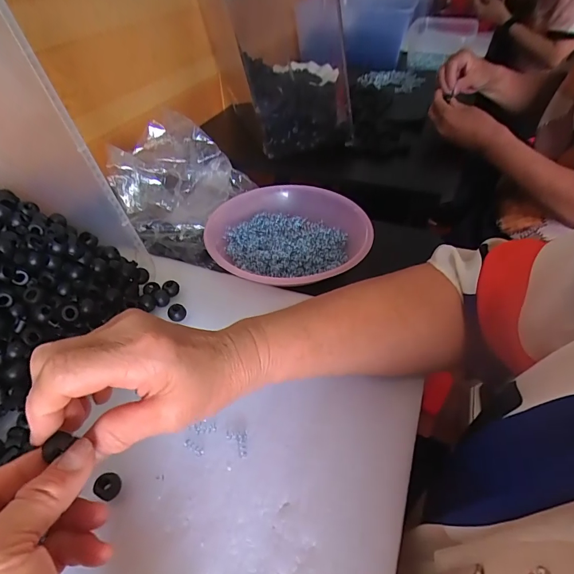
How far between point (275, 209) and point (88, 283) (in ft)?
0.83

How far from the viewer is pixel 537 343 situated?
0.872 feet

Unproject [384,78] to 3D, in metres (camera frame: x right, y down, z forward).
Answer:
(0.242, -0.519, 0.982)

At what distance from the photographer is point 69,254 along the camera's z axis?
14.56 inches

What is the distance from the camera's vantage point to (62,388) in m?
0.19

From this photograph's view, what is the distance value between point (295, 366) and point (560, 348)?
6.76 inches

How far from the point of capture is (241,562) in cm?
24.4

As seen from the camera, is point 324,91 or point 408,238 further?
point 324,91

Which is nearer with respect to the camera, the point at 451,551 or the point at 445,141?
the point at 451,551

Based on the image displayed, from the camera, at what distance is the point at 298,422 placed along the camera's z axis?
0.31m

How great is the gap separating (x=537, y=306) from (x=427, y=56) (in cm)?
116.3

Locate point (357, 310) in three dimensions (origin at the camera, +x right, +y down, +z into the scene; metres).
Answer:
(0.055, 0.019, 0.310)

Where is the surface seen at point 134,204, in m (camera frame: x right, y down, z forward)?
(-0.190, -0.103, 0.491)

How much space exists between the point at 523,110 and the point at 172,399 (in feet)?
3.28

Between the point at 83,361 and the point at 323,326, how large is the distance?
0.16 m

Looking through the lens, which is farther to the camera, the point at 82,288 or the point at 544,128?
the point at 544,128

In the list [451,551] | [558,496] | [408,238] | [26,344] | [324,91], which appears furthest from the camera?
[324,91]

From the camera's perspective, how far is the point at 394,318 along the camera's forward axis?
31.0 centimetres

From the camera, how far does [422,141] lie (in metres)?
0.68

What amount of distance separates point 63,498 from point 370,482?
7.61 inches

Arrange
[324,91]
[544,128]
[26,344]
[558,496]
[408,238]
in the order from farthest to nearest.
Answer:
1. [324,91]
2. [544,128]
3. [408,238]
4. [26,344]
5. [558,496]

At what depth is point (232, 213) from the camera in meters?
0.51

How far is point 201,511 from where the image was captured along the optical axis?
0.27 m
